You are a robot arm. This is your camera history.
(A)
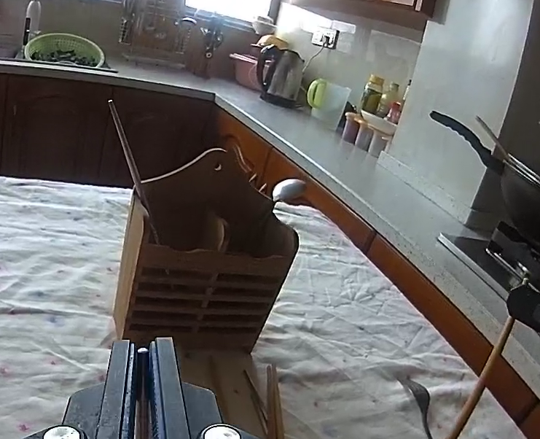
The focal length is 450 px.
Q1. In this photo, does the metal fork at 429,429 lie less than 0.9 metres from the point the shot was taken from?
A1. Yes

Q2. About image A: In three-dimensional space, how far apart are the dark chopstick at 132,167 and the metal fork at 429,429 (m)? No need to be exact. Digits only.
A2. 0.41

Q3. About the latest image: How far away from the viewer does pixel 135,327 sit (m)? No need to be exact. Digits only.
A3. 0.38

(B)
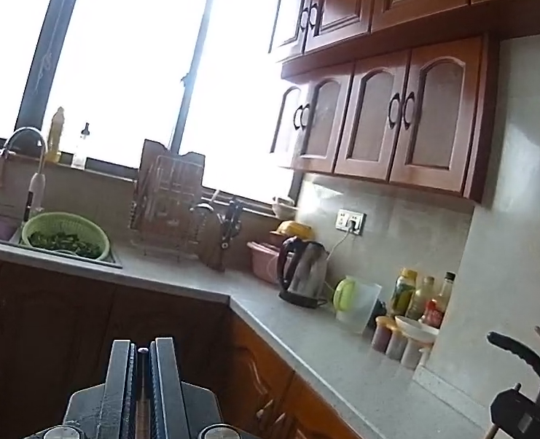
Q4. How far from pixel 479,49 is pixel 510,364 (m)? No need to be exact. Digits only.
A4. 0.74

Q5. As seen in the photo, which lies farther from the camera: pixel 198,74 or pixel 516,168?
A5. pixel 198,74

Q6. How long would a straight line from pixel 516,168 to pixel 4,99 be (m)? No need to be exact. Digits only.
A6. 1.93

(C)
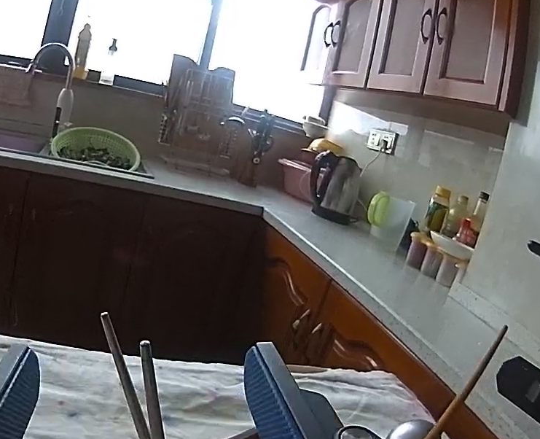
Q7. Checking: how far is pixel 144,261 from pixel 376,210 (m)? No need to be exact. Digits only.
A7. 0.73

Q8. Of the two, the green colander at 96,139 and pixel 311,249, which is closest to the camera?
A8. pixel 311,249

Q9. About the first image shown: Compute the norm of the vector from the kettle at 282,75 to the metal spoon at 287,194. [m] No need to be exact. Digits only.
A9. 1.37

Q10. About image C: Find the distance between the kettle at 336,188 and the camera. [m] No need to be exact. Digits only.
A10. 1.56

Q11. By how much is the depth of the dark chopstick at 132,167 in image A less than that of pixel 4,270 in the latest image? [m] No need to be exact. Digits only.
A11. 0.80

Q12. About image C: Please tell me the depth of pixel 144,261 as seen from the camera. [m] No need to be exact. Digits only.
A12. 1.32

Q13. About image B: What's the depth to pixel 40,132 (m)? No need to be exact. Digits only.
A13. 1.57

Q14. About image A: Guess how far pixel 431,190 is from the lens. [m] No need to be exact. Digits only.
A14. 1.13

